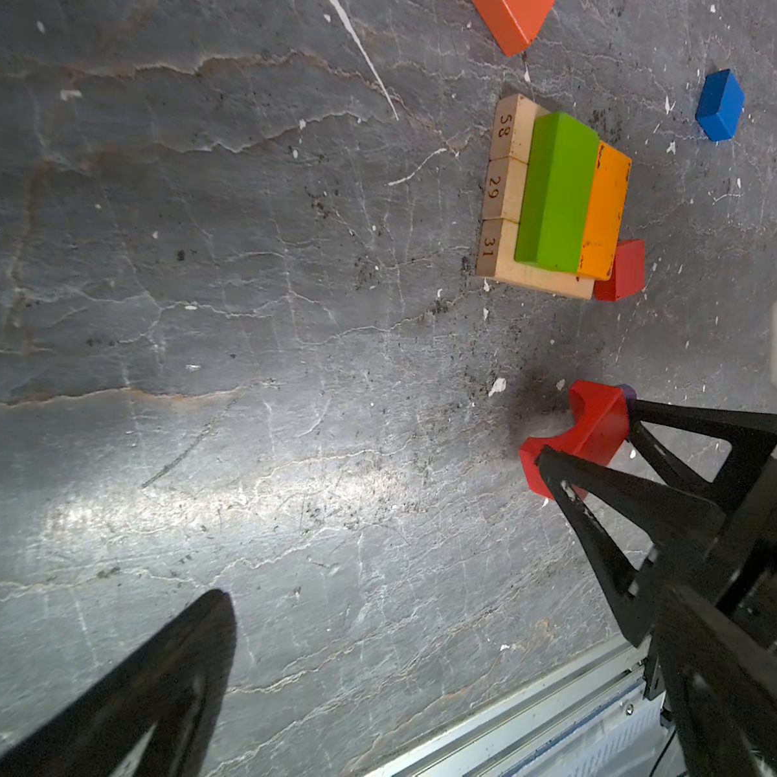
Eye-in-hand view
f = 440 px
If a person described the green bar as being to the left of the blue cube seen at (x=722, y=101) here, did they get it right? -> yes
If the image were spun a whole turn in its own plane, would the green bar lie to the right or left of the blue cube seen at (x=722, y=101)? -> left
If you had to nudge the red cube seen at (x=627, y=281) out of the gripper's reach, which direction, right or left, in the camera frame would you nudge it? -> right
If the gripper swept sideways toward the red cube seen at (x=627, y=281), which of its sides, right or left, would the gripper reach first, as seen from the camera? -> left
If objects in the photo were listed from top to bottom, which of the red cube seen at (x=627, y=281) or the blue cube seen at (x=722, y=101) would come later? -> the red cube
